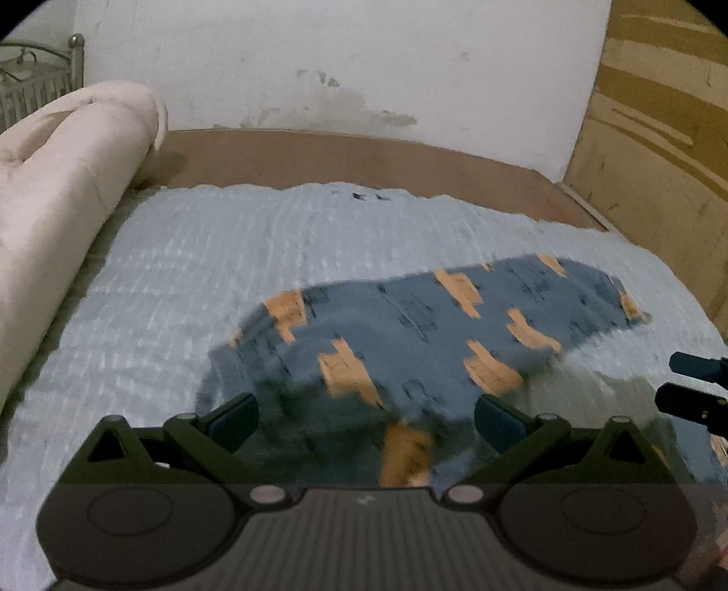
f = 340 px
Guess how far the point at column 604, row 214 is from the lens. Use centimetres. Approximately 104.2 cm.
Identify whichever of the point at column 576, row 214 and the point at column 336, row 109 lies farther from the camera. The point at column 336, row 109.
Camera-to-point at column 562, row 503 range in centimetres? Approximately 4.9 cm.
Which is nearer to the camera, would you say: the point at column 562, row 99 or the point at column 628, row 122? The point at column 628, row 122.
Please determine how far apart the point at column 628, row 122 and the point at column 336, row 109 are. Use centimetres. Approximately 115.5 cm.
Depth to the point at column 292, row 424, please. Use centimetres. Approximately 21.7 cm.
